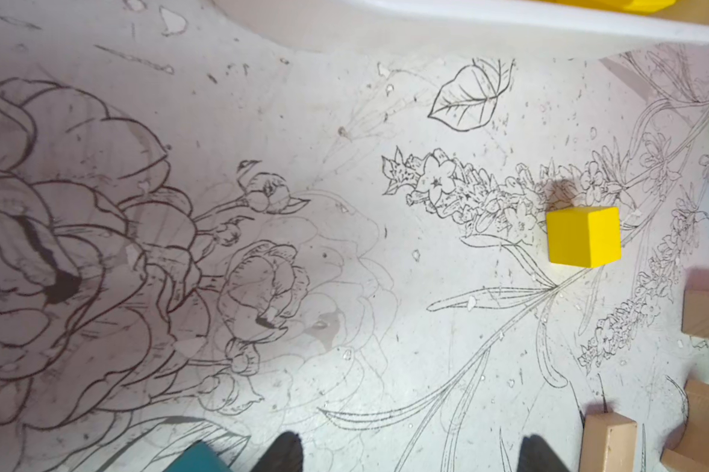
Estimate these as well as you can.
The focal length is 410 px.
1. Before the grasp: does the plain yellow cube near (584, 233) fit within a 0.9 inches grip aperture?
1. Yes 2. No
2. No
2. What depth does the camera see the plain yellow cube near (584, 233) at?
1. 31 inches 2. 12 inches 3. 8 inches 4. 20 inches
3. 8 inches
